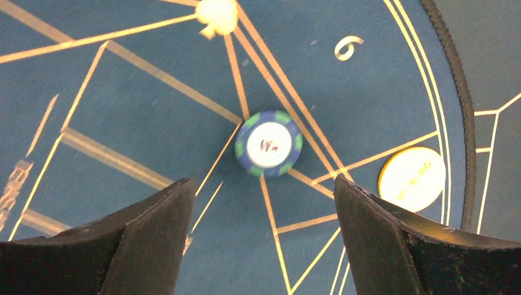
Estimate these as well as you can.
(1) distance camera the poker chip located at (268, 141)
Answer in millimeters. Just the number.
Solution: 165
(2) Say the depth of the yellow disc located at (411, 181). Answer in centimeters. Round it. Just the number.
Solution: 19
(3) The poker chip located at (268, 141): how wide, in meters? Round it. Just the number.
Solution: 0.04
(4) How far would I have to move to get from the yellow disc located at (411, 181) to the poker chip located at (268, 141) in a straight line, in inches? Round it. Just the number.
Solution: 4
